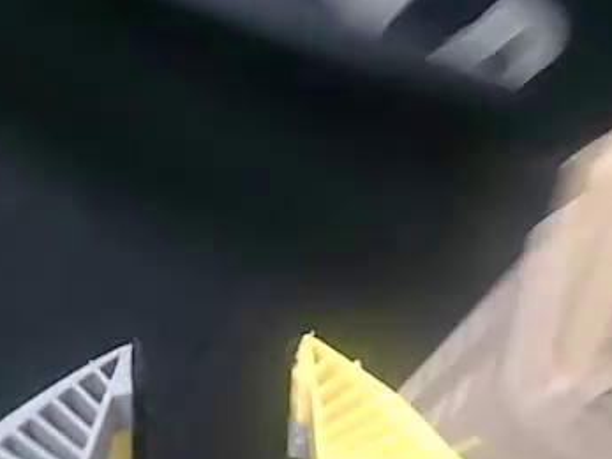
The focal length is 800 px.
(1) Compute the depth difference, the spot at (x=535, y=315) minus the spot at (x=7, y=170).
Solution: -11cm
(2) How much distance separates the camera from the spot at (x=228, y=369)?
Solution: 33cm
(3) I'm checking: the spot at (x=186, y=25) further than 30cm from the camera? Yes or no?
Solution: yes
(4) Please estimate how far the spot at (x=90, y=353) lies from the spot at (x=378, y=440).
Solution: 23cm
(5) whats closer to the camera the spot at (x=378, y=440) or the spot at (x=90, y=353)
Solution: the spot at (x=378, y=440)
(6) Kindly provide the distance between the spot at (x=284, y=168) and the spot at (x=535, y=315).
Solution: 18cm
